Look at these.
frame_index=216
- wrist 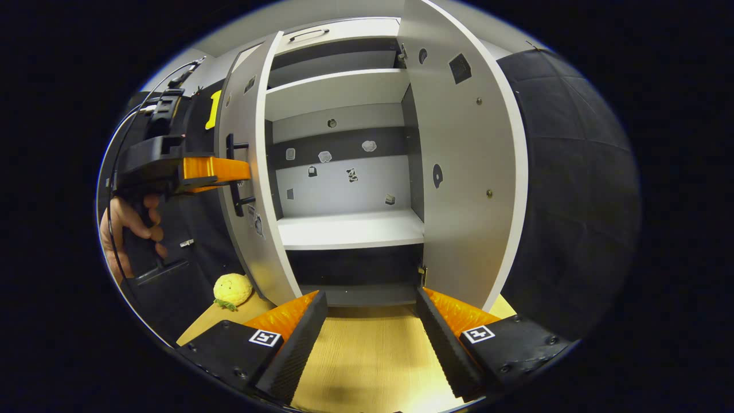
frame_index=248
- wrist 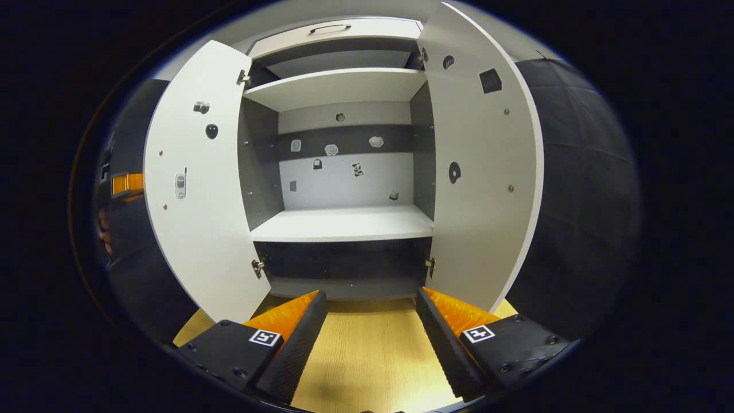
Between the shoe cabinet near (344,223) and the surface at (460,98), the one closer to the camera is the surface at (460,98).
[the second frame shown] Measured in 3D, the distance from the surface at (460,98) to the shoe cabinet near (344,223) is 40.3 cm.
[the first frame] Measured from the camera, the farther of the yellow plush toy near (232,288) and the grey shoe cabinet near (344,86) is the yellow plush toy.
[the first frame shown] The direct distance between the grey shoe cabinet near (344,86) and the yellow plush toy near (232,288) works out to 82.9 cm.
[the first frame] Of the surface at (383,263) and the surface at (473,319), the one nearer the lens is the surface at (473,319).
